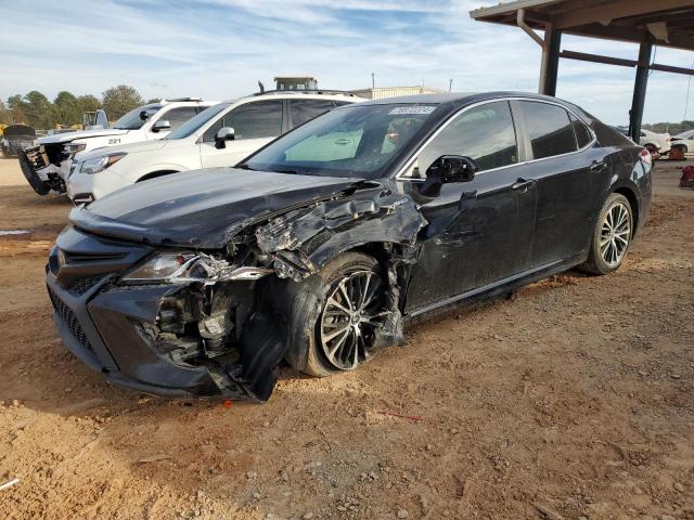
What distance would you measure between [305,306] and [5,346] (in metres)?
2.36

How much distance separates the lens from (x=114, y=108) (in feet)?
179

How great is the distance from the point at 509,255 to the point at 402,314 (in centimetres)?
110

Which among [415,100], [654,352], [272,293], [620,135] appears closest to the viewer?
[272,293]

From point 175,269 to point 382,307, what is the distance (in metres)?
1.34

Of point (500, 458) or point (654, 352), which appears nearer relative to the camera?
point (500, 458)

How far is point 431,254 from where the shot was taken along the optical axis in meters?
3.50

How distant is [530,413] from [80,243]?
2627 mm

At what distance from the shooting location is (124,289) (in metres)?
2.66

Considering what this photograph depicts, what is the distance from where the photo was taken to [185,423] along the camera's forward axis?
2.89m

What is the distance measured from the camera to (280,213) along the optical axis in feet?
9.71

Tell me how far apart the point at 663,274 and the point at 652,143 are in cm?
1792

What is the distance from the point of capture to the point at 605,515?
7.14 ft

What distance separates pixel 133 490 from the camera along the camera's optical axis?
237 cm

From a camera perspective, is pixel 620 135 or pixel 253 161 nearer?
pixel 253 161

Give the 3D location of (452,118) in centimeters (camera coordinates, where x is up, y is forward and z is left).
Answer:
(100, 383, -75)

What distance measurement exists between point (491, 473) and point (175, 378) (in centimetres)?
156

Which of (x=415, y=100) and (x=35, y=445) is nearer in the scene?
(x=35, y=445)

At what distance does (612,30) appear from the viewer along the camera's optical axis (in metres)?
14.5

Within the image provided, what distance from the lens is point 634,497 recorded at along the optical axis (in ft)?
7.47

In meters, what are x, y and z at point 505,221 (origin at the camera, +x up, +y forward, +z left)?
(0.28, 3.94, -1.15)

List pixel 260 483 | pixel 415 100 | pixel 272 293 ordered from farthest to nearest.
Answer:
pixel 415 100 → pixel 272 293 → pixel 260 483

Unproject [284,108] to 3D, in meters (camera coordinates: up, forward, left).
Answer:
(2.35, 8.43, 0.97)
